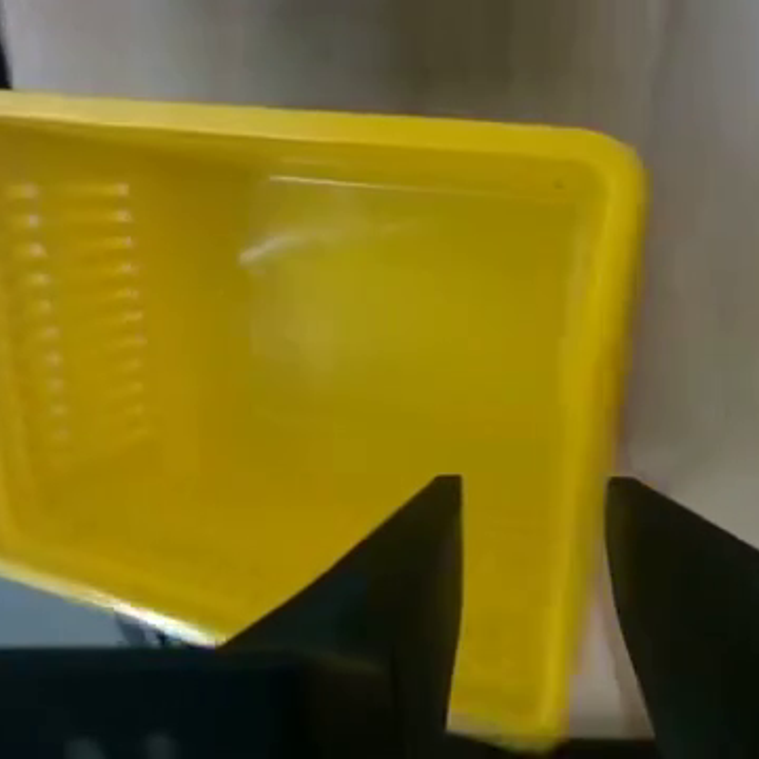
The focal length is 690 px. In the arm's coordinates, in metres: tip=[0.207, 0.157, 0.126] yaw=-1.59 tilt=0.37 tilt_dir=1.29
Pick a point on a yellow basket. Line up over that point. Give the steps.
Yellow basket: at (273, 308)
Going straight down, the gripper lands at: (570, 457)
Offset right in the picture ≈ -0.135 m
Offset up in the picture ≈ 0.009 m
Picture right, in the arm's axes = (cos(yaw), sin(yaw)) = (cos(-1.59), sin(-1.59)) = (-0.019, -1.000)
Picture up, in the arm's axes = (-sin(yaw), cos(yaw)) = (1.000, -0.019)
Move = offset right × picture right + offset up × picture up = -0.135 × (-0.019, -1.000) + 0.009 × (1.000, -0.019) = (0.012, 0.135) m
Goal = tip + move = (0.207, 0.157) + (0.012, 0.135) = (0.219, 0.292) m
Length of the move = √(0.012² + 0.135²) = 0.136 m
Lined up already (within 0.02 m)? 0.136 ≥ 0.02, so no
